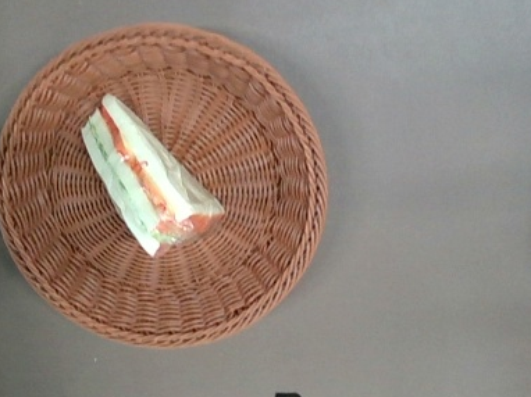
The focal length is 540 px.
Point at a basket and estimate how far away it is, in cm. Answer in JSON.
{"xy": [54, 253], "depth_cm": 50.2}
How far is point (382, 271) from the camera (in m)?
0.539
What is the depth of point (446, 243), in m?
0.532
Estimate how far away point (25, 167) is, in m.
0.482
